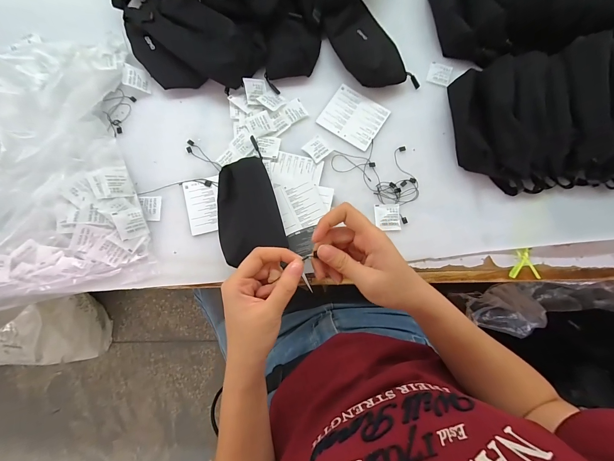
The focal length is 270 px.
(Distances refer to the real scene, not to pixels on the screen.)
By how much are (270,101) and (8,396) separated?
165.2 cm

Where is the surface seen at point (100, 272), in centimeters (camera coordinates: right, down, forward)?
(-31.5, 6.4, 42.2)

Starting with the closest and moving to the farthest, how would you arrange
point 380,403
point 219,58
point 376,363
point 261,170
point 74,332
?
point 380,403, point 376,363, point 261,170, point 219,58, point 74,332

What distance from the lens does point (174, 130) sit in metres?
0.472

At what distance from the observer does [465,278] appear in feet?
1.411

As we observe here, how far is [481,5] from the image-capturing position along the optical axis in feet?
1.494

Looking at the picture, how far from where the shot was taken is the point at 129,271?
42.2 cm

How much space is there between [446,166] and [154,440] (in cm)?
140.1

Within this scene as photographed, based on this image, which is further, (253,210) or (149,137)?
(149,137)

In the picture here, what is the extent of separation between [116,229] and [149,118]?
20.6 centimetres

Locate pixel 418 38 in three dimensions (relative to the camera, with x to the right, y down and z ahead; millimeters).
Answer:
(207, -357, 506)

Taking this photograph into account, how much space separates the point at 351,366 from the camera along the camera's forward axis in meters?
0.327

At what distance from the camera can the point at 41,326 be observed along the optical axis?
87.8cm

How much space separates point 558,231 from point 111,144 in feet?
2.414

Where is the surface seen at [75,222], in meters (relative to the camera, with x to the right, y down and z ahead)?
(-0.320, -0.011, 0.382)

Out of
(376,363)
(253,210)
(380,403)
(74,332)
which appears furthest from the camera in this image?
(74,332)

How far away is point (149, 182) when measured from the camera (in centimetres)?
44.9

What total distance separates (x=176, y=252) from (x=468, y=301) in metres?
0.633

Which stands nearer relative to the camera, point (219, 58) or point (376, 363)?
point (376, 363)

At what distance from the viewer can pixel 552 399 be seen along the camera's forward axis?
296mm

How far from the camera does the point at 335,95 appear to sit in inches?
19.10

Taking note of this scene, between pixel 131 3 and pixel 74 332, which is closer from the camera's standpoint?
pixel 131 3

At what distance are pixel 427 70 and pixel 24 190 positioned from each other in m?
0.648
